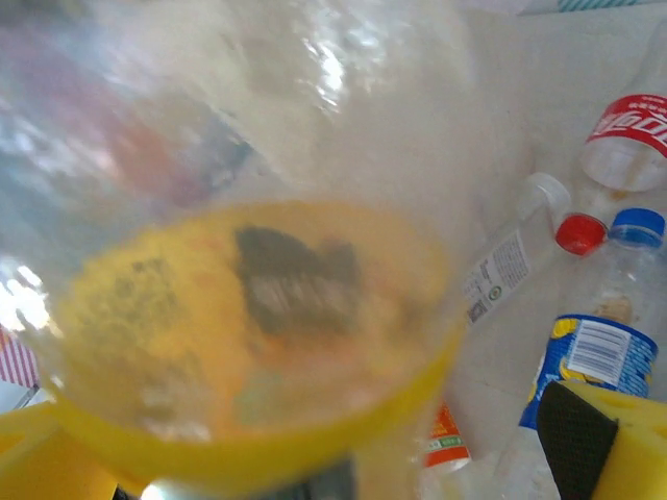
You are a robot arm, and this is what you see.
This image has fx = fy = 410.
- Side of the red-labelled bottle located at (631, 125) with respect to the end effector: left or right?
- Right for the red-labelled bottle located at (631, 125).
- Determine the vertical component, in the gripper camera image, of the red-labelled bottle located at (631, 125)'s offset from the gripper's pointing line.
- Around 0.023 meters up, I think.
- How far away along the pointing direction is the red-labelled bottle located at (631, 125) from the gripper fingertips?
- Approx. 0.246 meters.
